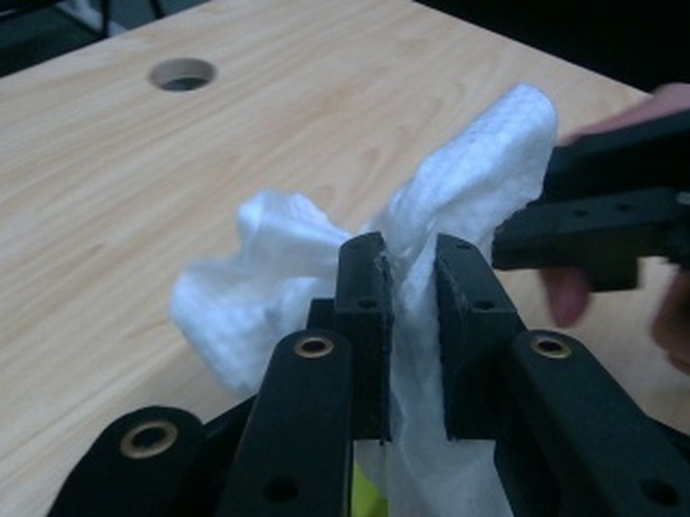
From the camera's point of view, which is nearer: the spot at 503,373 or the spot at 91,440?

The spot at 503,373

From the camera's point of view, which is nearer: the spot at 615,227 or the spot at 535,399?

The spot at 535,399

From the camera's point of view, which is nearer: the spot at 399,37 or the spot at 531,169?

The spot at 531,169

Find out if the spot at 315,246 is farther than 6.9 cm from the camera
Write 1 for yes and 0 for no.

1

